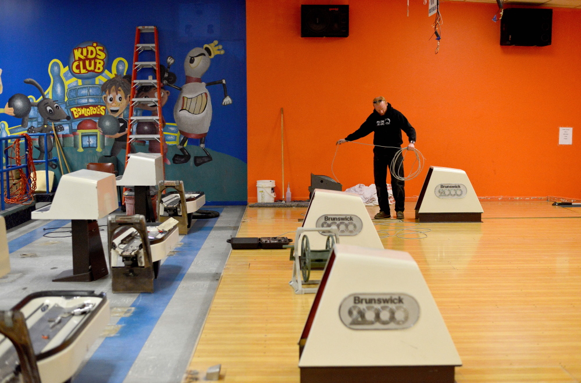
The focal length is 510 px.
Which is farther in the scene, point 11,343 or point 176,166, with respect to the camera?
point 176,166

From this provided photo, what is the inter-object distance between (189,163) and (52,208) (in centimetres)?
417

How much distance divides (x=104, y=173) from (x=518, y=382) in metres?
3.71

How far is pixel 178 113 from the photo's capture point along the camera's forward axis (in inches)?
320

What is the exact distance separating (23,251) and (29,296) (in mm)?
3194

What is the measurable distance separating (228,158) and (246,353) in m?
5.69

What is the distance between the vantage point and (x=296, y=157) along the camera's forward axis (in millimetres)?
7895

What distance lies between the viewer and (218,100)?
8109mm

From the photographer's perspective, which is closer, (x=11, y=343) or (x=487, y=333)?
(x=11, y=343)

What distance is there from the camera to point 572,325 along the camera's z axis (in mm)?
3156

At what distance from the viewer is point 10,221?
6508mm

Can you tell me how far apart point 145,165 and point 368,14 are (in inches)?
160

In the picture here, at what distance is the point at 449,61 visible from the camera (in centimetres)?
778

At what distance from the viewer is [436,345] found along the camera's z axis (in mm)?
2375

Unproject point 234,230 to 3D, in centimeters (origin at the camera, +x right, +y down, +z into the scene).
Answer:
(-71, 49, 649)

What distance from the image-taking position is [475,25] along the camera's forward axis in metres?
7.74

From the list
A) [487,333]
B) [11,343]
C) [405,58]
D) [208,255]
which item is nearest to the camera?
[11,343]

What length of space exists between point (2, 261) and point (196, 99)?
5.70 m

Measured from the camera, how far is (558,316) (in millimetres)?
3303

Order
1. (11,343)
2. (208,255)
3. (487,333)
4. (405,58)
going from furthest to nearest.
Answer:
(405,58) → (208,255) → (487,333) → (11,343)

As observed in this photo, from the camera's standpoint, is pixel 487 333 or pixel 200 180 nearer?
pixel 487 333

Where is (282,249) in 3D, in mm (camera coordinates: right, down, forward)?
(-75, 576, 5055)

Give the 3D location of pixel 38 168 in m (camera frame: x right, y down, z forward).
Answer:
(-4.14, -0.38, 8.33)
